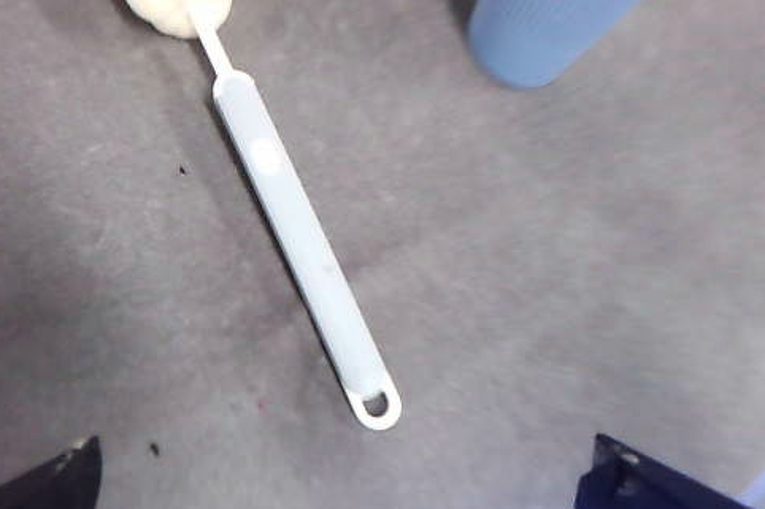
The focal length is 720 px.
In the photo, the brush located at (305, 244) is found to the left of the gripper.
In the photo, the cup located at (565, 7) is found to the right of the gripper.
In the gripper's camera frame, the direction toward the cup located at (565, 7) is up.
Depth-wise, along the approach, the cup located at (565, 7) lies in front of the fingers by 23.5 cm.
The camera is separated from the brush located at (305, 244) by 30.1 cm.
